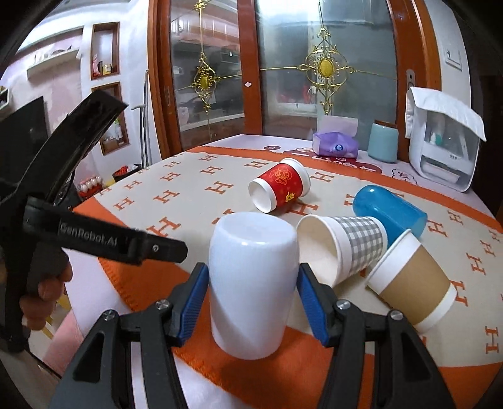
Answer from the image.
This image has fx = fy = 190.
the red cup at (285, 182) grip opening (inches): 2.2
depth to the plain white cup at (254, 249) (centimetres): 9.4
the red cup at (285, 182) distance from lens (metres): 0.270
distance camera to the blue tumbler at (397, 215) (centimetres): 18.4
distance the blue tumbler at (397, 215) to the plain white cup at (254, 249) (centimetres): 19.7
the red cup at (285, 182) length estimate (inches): 3.7
